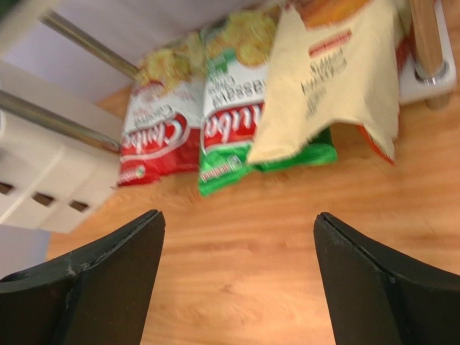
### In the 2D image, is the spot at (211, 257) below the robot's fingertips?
Yes.

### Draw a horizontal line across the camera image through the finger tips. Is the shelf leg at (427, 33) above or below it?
In the camera image, the shelf leg at (427, 33) is above the finger tips.

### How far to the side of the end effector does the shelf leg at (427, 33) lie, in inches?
Looks like 6.7 in to the right.

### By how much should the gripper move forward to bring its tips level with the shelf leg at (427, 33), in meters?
Around 0.202 m to go.

